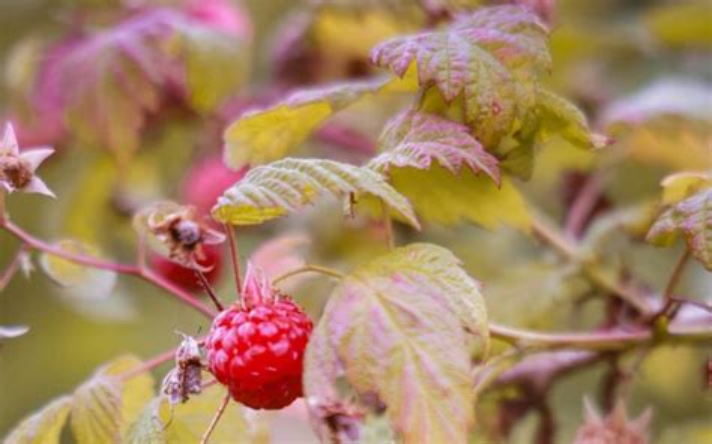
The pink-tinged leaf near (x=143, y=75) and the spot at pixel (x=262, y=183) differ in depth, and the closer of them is the spot at pixel (x=262, y=183).
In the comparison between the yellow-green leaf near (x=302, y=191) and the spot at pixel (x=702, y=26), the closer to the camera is the yellow-green leaf near (x=302, y=191).
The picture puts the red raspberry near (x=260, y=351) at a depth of 32cm.
